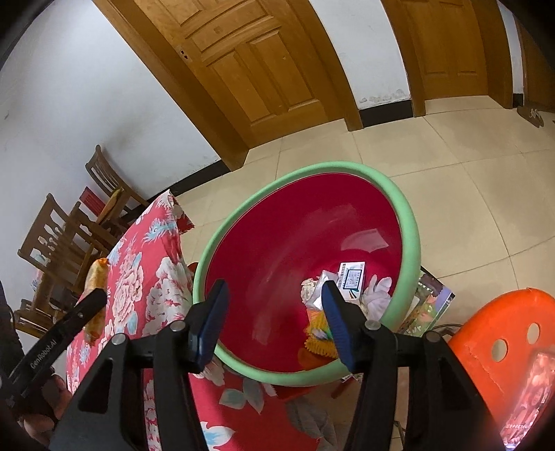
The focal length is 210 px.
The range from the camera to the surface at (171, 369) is fifty-one millimetres.
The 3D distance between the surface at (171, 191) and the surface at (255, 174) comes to nine hundred thirty-three millimetres.
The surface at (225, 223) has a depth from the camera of two hundred eighty-eight millimetres.
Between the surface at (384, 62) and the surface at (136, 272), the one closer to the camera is the surface at (136, 272).
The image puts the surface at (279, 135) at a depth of one thousand four hundred eighty millimetres.
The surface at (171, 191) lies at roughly one thousand seven hundred eighty-five millimetres from the camera.
